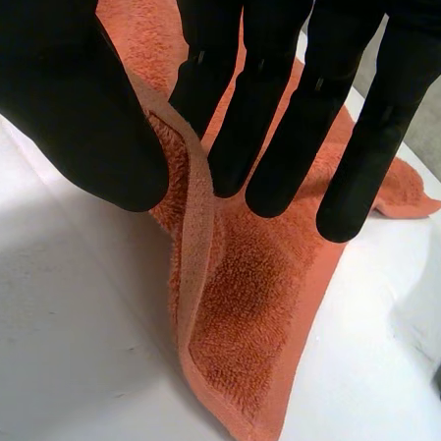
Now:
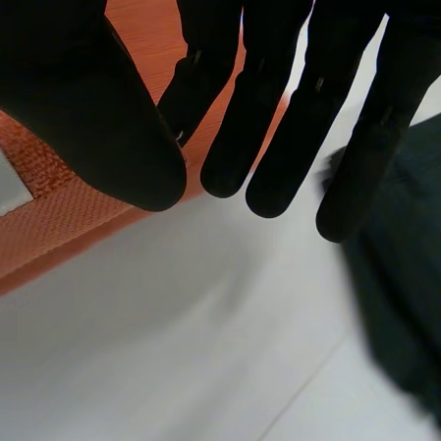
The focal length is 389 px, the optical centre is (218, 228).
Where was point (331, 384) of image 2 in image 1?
out of view
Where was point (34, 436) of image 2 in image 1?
out of view
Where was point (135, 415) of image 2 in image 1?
out of view
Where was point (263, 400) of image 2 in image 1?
out of view
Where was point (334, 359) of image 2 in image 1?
out of view
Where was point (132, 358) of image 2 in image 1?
out of view
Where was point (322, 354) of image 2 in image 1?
out of view
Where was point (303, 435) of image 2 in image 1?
out of view
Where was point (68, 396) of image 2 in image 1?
out of view
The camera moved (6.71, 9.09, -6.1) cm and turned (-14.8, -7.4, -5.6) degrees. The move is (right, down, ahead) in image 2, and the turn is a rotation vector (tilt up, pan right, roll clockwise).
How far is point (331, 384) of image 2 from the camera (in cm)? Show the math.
In image 1: out of view, so can't triangulate
Depth ≈ 25.0 cm
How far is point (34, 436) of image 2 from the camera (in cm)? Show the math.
In image 1: out of view, so can't triangulate
Depth ≈ 18.6 cm
